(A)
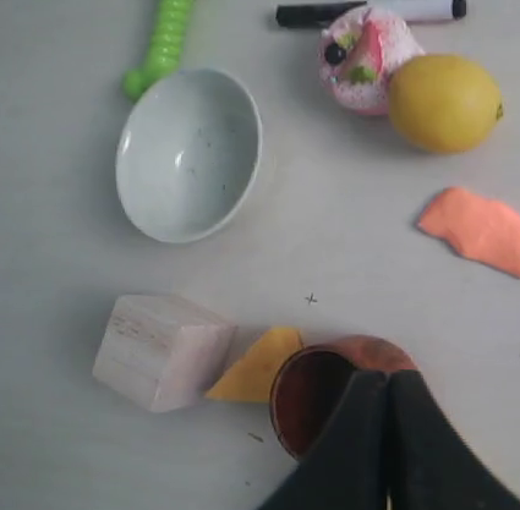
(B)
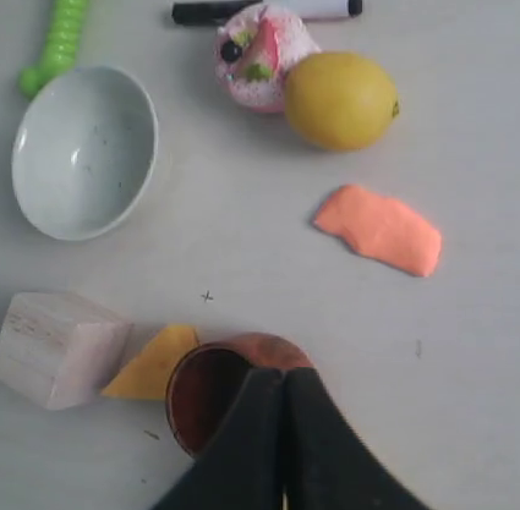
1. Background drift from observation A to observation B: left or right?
Left.
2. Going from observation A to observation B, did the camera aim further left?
No.
